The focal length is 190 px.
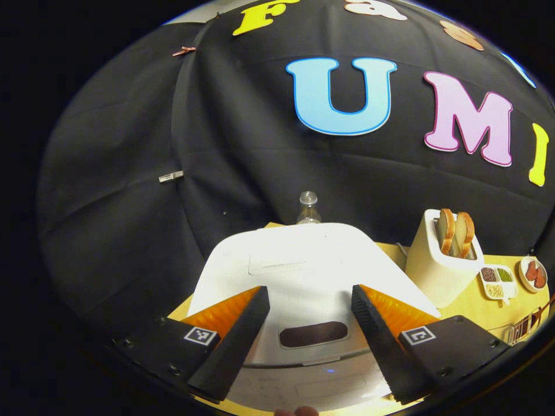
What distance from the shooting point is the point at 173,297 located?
730mm

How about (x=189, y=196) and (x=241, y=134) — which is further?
(x=189, y=196)

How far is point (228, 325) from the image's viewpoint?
8.9 cm

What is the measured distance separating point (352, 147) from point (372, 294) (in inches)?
18.49

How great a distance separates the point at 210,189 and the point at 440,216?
31.19 inches

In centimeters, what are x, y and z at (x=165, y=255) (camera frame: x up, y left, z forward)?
(-23.4, 51.9, 70.3)

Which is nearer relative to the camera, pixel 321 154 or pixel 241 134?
pixel 321 154

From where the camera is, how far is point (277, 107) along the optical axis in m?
0.50

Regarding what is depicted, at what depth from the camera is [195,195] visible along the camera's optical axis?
0.76m

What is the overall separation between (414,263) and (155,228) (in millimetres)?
890

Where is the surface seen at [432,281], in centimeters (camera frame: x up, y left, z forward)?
(-15.2, -27.1, 22.1)

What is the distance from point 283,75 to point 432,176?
0.58 m

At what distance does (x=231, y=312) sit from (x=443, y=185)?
0.61 meters

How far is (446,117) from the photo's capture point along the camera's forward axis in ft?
0.94

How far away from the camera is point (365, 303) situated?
105mm

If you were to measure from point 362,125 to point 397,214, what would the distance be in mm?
331

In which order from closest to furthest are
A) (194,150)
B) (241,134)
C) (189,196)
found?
(241,134)
(194,150)
(189,196)

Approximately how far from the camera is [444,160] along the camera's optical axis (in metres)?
0.35

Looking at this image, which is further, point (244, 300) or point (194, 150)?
point (194, 150)

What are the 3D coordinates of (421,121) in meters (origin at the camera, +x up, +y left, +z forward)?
(0.280, -0.377, 0.337)

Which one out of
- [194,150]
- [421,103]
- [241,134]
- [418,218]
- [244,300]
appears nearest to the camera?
[244,300]

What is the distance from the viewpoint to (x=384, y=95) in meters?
0.35

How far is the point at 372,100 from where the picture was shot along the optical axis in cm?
37.5
